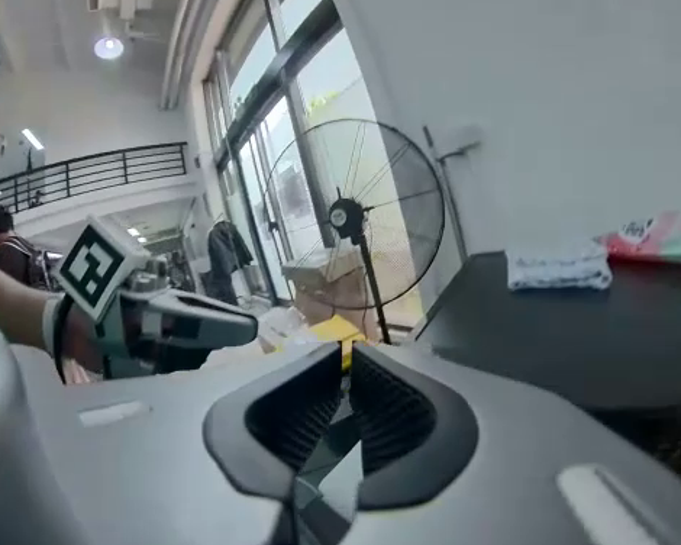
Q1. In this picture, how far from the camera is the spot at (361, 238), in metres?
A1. About 0.905 m

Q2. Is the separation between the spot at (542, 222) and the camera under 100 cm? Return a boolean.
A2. True

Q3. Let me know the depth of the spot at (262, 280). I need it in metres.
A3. About 3.106 m

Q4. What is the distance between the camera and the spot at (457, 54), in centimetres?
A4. About 51.3 cm

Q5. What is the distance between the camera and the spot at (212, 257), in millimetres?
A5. About 2823 mm

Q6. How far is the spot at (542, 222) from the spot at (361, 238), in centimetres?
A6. About 70.2 cm

